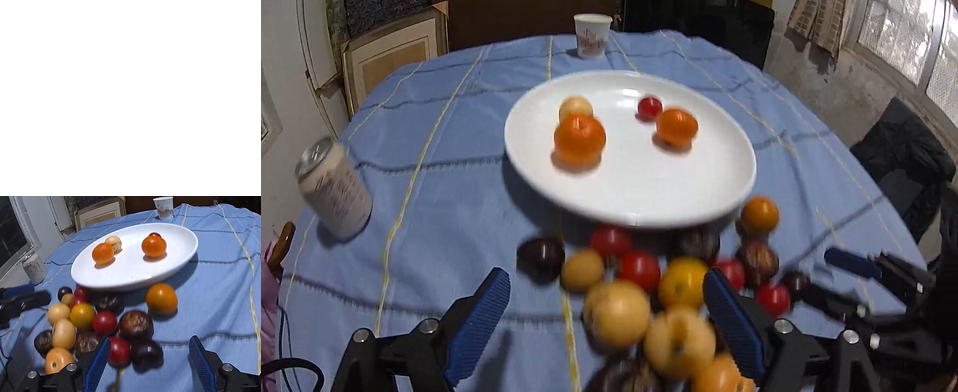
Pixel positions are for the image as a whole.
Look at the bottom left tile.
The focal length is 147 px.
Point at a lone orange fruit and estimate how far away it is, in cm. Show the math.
Position in the image: (162, 298)
Endpoints: (145, 299), (177, 299)
Apparent size = 177 − 145 = 32 px
Real size ≈ 3.8 cm
Depth = focal length × real size / apparent size = 147 × 3.8 / 32 = 17.5 cm
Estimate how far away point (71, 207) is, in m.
1.28
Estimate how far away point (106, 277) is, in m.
0.26
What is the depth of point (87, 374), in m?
0.07
